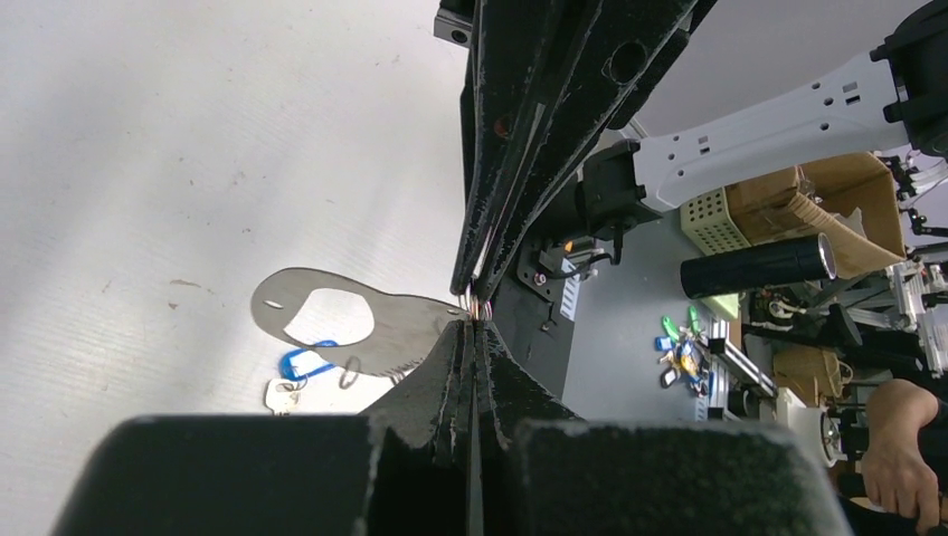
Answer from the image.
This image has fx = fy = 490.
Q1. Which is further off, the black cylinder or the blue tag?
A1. The black cylinder

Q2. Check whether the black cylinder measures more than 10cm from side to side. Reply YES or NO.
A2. NO

